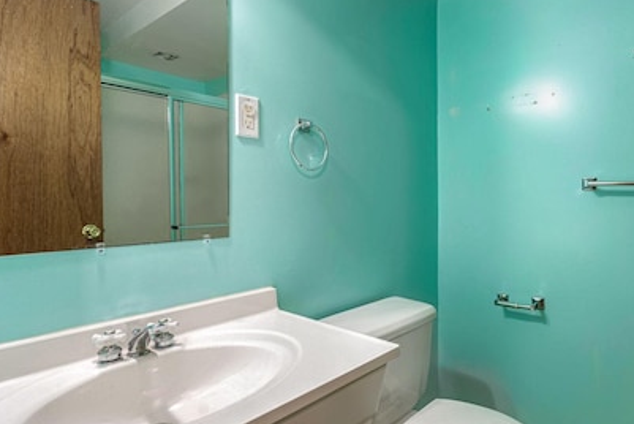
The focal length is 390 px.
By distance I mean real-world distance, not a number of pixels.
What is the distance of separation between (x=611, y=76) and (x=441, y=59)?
0.78m

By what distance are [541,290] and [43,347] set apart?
162 cm

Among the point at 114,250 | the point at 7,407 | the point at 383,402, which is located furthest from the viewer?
the point at 383,402

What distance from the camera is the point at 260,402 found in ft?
2.16

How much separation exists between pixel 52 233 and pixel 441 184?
1535mm

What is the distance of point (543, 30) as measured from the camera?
1.47 m

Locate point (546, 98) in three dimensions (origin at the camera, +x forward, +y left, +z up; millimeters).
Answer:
(1466, -971, 478)

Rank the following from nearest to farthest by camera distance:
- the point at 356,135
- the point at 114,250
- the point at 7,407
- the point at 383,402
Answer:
the point at 7,407
the point at 114,250
the point at 383,402
the point at 356,135

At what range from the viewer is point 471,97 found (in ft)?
5.67

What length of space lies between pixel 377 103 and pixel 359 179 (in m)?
0.34

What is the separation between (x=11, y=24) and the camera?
883mm

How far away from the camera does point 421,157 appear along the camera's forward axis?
5.90 ft

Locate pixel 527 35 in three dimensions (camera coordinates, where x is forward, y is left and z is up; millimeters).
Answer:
(1517, -917, 765)

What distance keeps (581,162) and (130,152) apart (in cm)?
154

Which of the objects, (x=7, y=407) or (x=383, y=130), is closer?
(x=7, y=407)

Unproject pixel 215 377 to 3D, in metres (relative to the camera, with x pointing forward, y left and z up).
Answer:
(0.97, 0.22, -0.39)

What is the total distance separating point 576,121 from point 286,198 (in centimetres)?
118

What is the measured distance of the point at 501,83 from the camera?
160 centimetres

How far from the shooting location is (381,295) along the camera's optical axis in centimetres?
160

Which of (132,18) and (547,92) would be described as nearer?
(132,18)

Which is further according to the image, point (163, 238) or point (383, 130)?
point (383, 130)

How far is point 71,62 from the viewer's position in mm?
956

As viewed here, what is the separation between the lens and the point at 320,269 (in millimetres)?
1384
